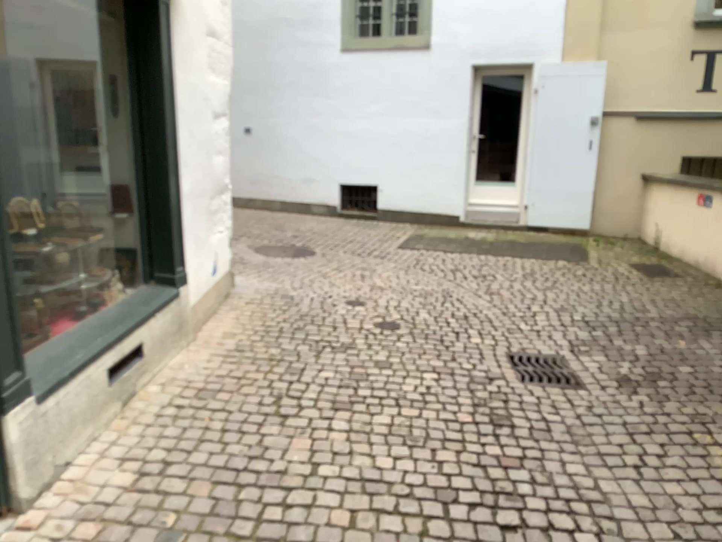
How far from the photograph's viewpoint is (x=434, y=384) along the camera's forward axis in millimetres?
3523

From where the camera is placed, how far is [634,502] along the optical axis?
2.44m

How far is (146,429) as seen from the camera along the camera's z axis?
282cm

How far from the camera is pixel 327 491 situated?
2.42m

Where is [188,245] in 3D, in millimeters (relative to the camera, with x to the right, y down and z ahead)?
(-1146, -177, 4117)

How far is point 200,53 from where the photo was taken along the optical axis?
4.17 m

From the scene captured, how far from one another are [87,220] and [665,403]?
350 centimetres

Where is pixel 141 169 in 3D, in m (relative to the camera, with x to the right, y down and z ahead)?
(-1.27, -0.61, 3.55)

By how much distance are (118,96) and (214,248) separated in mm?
1590

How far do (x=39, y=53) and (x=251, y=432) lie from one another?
2.44m

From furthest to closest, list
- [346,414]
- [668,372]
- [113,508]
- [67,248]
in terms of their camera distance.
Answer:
[668,372] > [67,248] > [346,414] > [113,508]

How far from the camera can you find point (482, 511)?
2.34 m

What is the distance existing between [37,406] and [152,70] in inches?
80.4

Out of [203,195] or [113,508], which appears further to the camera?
[203,195]

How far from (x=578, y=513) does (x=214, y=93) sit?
379 centimetres

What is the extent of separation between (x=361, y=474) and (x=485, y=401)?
105cm

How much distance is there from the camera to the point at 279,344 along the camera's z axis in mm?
4012

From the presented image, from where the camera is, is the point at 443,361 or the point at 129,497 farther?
the point at 443,361

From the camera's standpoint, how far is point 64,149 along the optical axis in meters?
3.49

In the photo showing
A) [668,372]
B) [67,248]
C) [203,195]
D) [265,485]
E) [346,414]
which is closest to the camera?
[265,485]

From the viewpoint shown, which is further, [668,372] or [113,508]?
[668,372]

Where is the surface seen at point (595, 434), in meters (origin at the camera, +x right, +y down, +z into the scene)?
(1.20, 0.82, 2.99)

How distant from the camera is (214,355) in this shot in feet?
12.3
